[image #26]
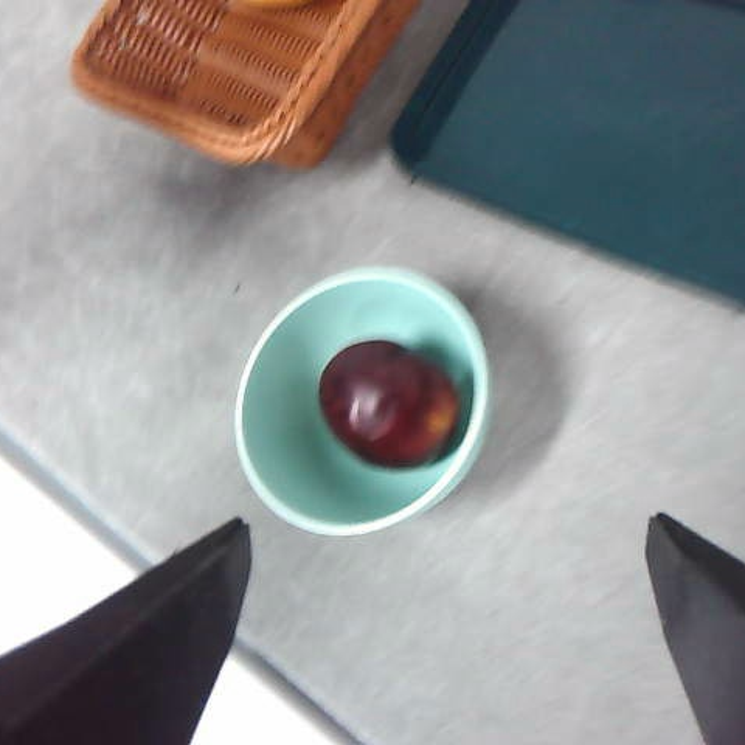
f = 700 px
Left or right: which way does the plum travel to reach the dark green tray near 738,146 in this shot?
right
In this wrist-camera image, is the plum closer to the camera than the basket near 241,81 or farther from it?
closer
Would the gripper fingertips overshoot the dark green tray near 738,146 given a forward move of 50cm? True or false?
true
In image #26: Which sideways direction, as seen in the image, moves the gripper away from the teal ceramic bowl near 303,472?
right
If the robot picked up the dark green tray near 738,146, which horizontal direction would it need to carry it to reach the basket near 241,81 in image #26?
left
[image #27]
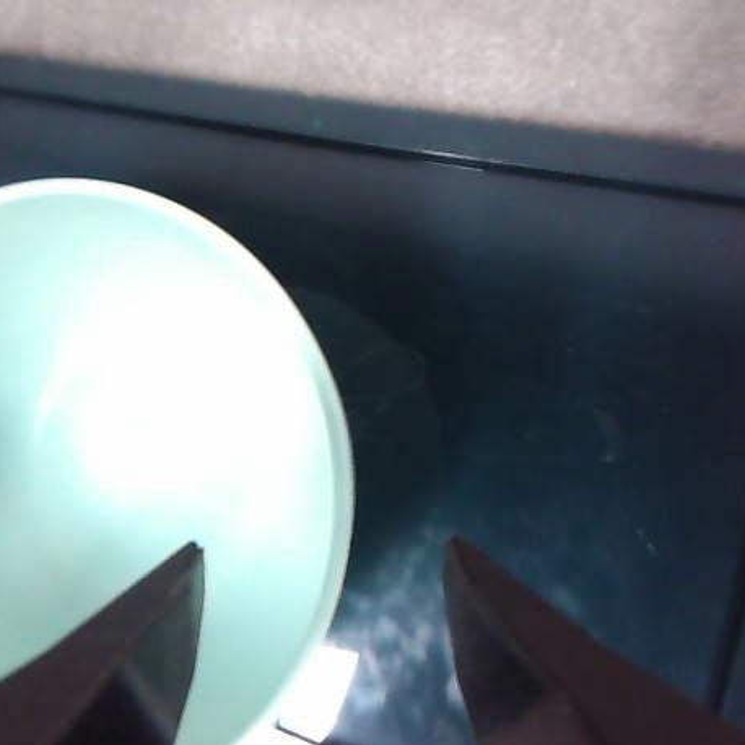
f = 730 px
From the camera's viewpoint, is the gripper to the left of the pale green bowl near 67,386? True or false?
false
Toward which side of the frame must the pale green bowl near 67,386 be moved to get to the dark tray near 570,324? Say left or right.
right
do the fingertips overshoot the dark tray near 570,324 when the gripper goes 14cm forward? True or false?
true
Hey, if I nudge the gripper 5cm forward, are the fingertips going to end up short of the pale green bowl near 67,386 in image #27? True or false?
true
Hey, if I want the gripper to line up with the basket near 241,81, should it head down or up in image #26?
up
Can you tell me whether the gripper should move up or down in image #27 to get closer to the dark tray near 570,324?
up
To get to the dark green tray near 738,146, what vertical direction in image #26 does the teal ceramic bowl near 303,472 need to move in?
up
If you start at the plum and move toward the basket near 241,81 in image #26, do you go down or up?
up
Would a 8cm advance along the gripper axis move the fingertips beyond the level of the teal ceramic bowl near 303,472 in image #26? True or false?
false
